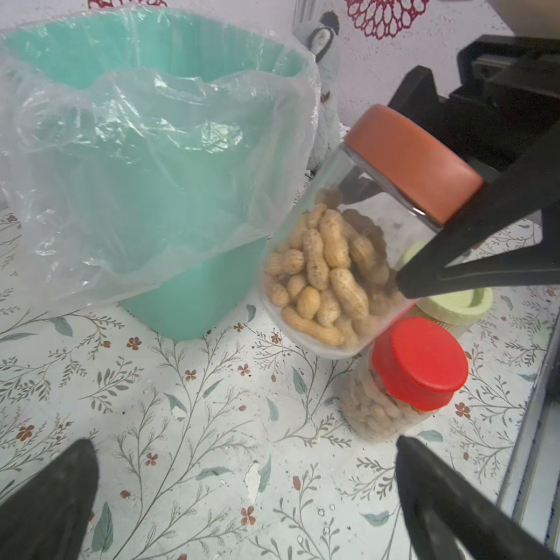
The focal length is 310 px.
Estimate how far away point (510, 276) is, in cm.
13.1
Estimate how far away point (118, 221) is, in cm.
20.0
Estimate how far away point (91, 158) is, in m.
0.168
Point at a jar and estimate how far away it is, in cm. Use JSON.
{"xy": [408, 376], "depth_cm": 25.4}
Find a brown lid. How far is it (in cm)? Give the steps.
Location: (427, 171)
Edge pixels: (361, 116), (464, 203)
Size in the image = √((464 - 361)² + (203 - 116)²) = 135 px
Physical size ≈ 5.9 cm
Depth = focal length · physical size / size in the image = 310 · 5.9 / 135 = 13.5 cm
